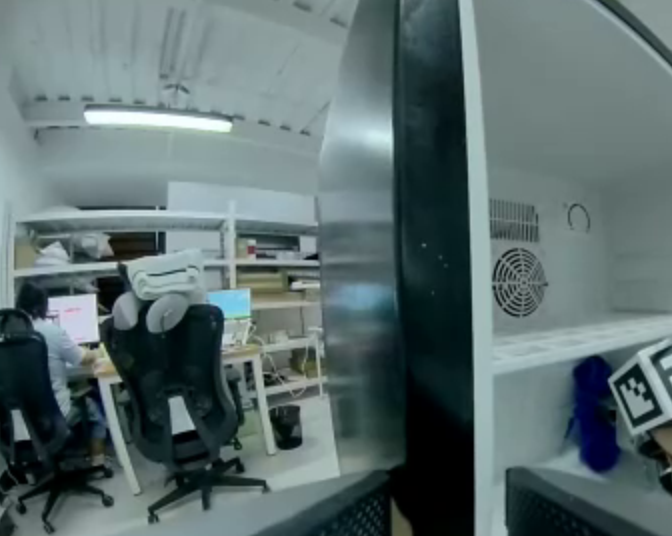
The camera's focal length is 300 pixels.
For this image, is the point at (267, 111) less than 7 m away from the camera? Answer in JSON.
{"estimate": true}
For this image, is the point at (307, 419) less than 1 m away from the camera? Answer in JSON.
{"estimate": false}
For this image, is the point at (285, 139) less than 2 m away from the camera? Answer in JSON.
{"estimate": false}
For this image, is the point at (211, 237) less than 2 m away from the camera? Answer in JSON.
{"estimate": false}
For this image, is the point at (573, 193) less than 0.2 m away from the camera? Answer in JSON.
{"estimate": false}
